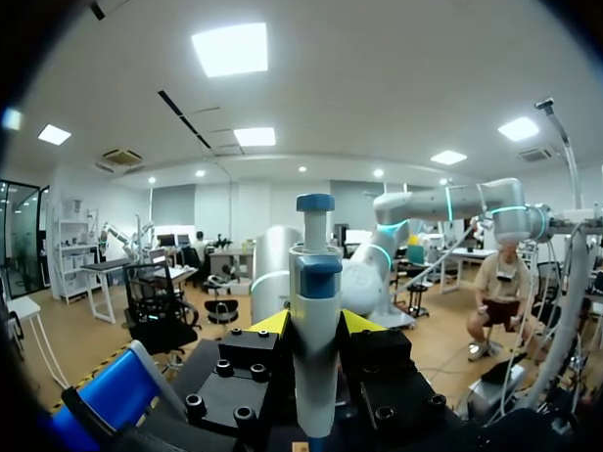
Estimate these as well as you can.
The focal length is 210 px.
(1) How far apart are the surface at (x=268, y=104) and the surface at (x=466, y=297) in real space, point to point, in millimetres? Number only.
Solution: 4178
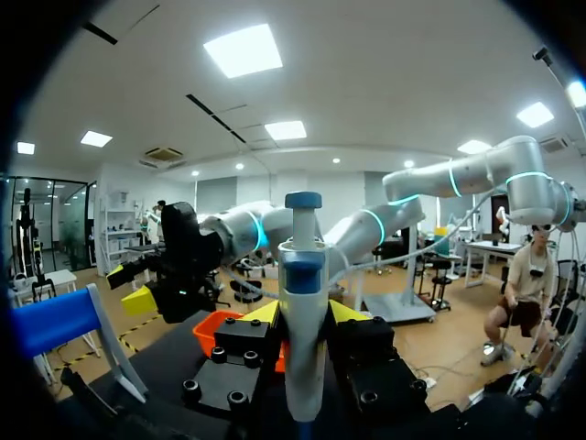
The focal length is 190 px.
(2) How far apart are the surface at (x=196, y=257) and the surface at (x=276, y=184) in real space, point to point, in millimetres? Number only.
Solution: 5205
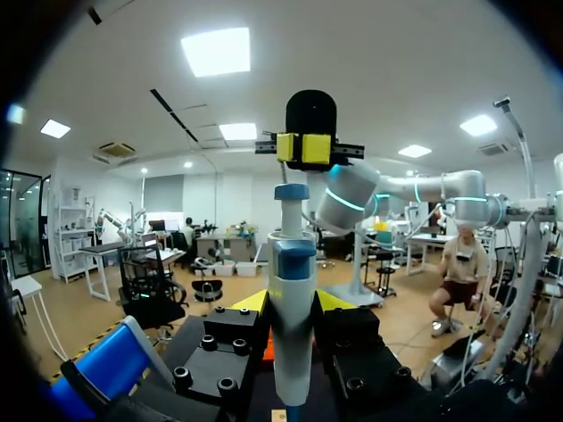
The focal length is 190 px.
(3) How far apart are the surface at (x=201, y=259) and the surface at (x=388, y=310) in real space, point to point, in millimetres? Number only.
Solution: 2643
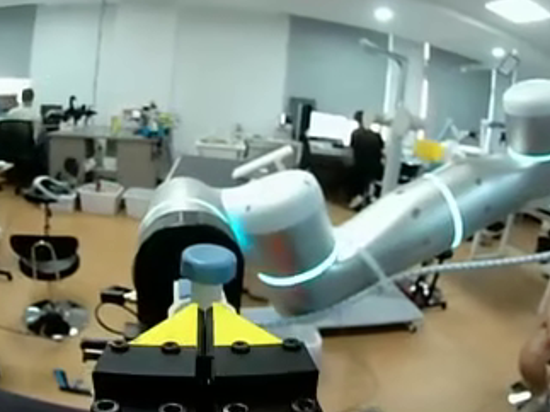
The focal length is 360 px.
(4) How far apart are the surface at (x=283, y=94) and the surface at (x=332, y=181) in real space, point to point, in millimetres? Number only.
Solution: 1421
